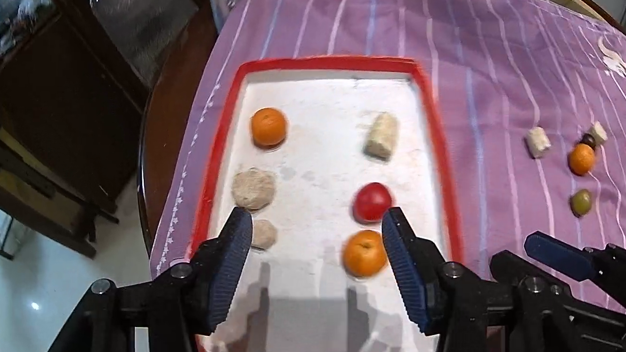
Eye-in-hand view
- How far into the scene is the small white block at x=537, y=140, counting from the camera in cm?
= 24.1
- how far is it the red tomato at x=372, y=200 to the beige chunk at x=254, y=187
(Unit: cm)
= 9.5
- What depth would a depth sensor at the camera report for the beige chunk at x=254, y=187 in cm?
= 23.1
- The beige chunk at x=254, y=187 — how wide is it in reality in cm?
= 3.7
